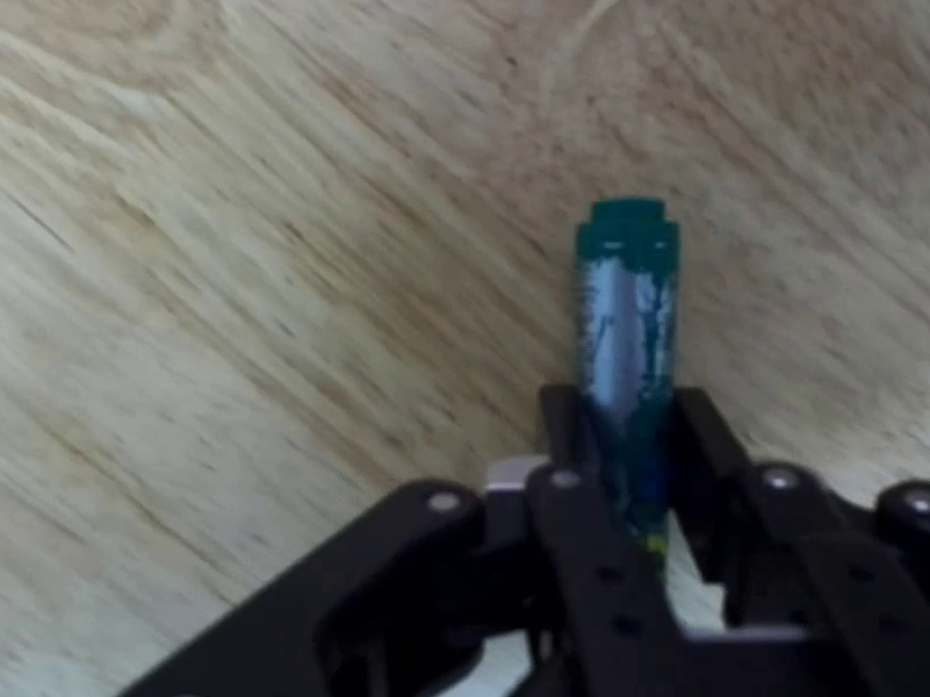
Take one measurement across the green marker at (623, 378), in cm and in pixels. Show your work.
True size ≈ 1.7 cm
Edge pixels: (579, 378), (671, 378)
Size in the image = 671 - 579 = 92 px
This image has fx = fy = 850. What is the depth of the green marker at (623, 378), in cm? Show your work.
Depth = focal length · true size / size in the image = 850 · 1.7 / 92 = 15.7 cm
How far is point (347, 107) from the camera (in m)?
0.17
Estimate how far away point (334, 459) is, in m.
0.17
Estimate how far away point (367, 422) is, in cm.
17.4
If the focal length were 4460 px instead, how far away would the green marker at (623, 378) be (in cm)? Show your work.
Depth = focal length · true size / size in the image = 4460 · 1.7 / 92 = 82.4 cm
